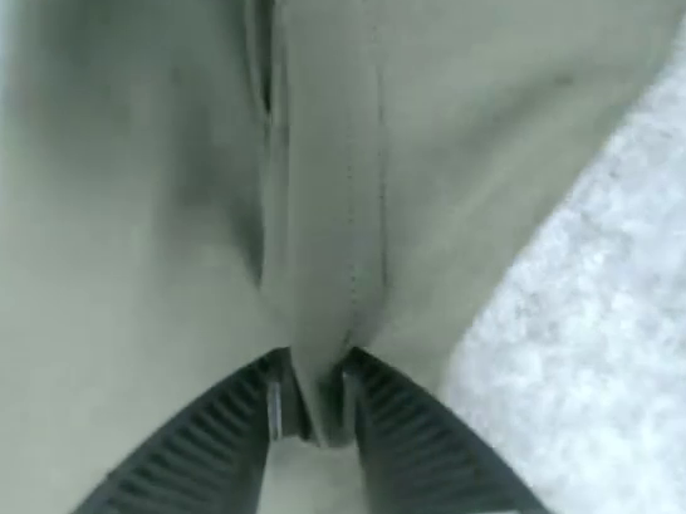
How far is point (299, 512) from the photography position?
16.3cm

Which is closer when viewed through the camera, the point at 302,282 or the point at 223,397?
the point at 223,397

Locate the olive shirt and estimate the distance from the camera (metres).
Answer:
[344, 153], 0.140 metres

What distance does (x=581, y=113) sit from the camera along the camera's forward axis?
137 mm

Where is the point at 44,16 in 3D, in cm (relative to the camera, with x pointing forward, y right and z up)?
(13.0, -6.9, 5.5)

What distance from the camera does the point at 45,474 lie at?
0.17 metres

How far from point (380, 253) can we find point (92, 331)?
0.270ft

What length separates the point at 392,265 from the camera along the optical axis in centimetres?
15.1

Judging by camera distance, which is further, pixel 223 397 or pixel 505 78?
pixel 505 78

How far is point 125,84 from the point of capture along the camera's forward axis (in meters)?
0.13

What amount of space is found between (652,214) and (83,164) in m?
0.15

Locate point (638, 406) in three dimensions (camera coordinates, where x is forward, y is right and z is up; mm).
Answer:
(185, 95, -48)

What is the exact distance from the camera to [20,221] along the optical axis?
144mm

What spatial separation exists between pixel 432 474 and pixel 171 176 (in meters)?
0.09

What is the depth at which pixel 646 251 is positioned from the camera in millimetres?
163

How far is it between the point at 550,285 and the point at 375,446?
90 mm

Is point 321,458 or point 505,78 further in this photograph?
point 321,458

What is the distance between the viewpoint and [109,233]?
0.15 m
